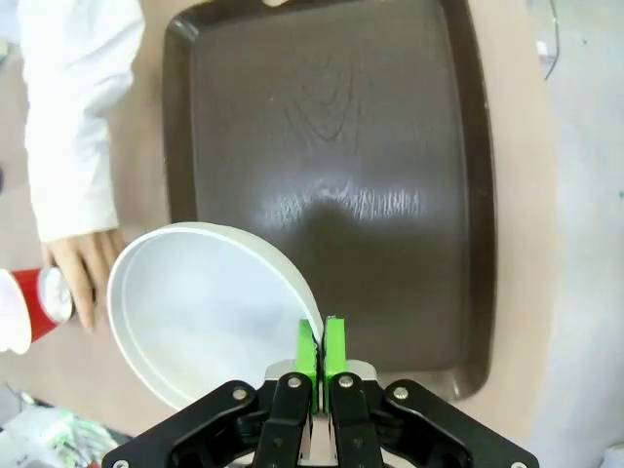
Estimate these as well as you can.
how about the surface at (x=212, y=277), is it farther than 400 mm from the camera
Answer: no
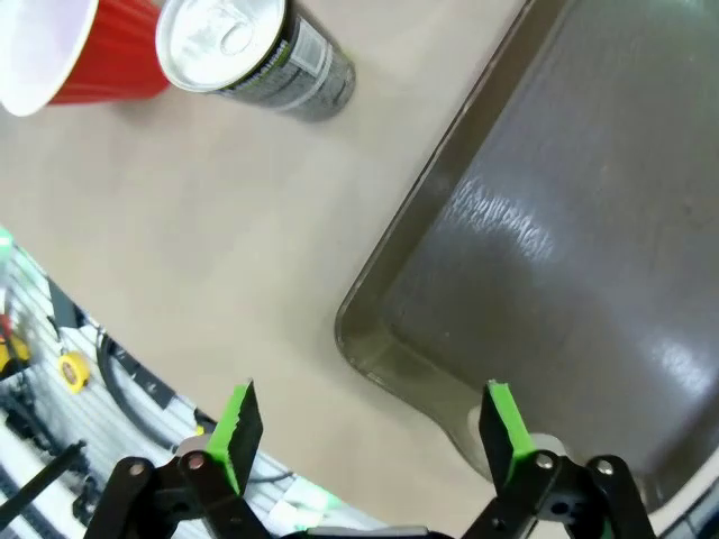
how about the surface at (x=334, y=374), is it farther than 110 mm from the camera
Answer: yes
